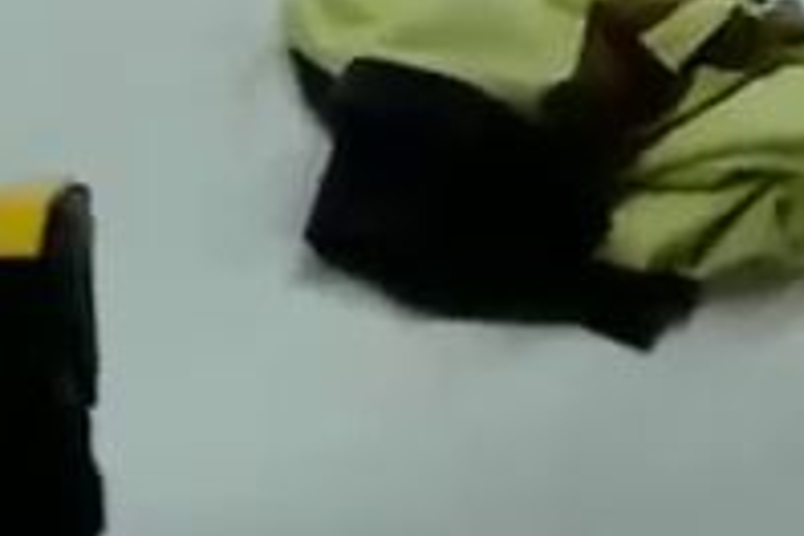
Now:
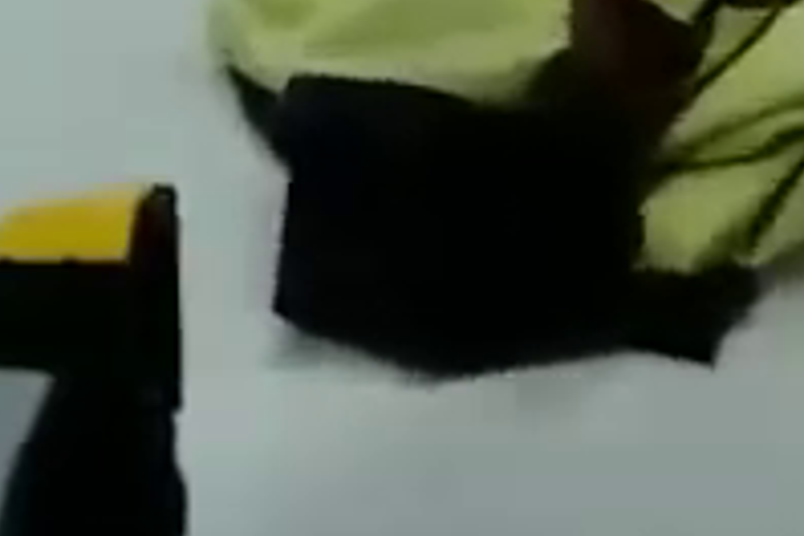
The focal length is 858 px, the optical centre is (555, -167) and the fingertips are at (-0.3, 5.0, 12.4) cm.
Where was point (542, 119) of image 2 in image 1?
[544, 130]
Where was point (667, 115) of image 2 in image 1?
[643, 143]
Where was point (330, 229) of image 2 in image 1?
[365, 180]
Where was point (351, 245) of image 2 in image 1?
[372, 202]
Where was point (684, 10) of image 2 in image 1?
[672, 59]
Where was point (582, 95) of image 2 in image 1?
[581, 117]
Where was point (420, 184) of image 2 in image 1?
[443, 156]
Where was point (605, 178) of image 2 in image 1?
[584, 184]
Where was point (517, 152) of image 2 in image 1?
[522, 146]
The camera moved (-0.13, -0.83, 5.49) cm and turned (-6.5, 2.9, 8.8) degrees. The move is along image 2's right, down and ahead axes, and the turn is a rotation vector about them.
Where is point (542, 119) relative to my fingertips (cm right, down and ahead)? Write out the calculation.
In image 1: (544, 130)
Lens distortion: small
Without the rotation = (544, 130) rotated by (6.5, -2.9, -8.8) degrees = (539, 27)
Shift in y = 27 - 119 = -92 px
Pixels from centre = 27 - (-167) = 194 px
Depth = (focal length * move down - pixels from centre * move ahead) / shift = (858 * (-0.83) - 194 * 5.49) / (-92) = (-712.14 - 1065.06) / (-92) = -1777.2 / (-92) = 19.3 cm
Right of the camera ≈ -0.3 cm
Down from the camera ≈ 6.7 cm
From the fingertips = (right, down, depth) - fingertips = (-0.3, 6.7, 19.3) - (-0.3, 5.0, 12.4) = (0.0, 1.7, 6.9) cm
Is that point where the fingertips would close? no
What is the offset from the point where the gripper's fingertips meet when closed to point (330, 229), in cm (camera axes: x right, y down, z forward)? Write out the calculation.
In image 1: (365, 180)
Lens distortion: significant, but it mostly cancels in the depth
Without the rotation = (365, 180) rotated by (6.5, -2.9, -8.8) degrees = (374, 102)
Shift in y = 102 - 229 = -127 px
Pixels from centre = 102 - (-167) = 269 px
Depth = (focal length * move down - pixels from centre * move ahead) / shift = (858 * (-0.83) - 269 * 5.49) / (-127) = (-712.14 - 1476.81) / (-127) = -2188.95 / (-127) = 17.2 cm
Right of the camera ≈ -5.0 cm
Down from the camera ≈ 8.8 cm
From the fingertips = (right, down, depth) - fingertips = (-5.0, 8.8, 17.2) - (-0.3, 5.0, 12.4) = (-4.7, 3.8, 4.8) cm
Is that point where the fingertips would close? no
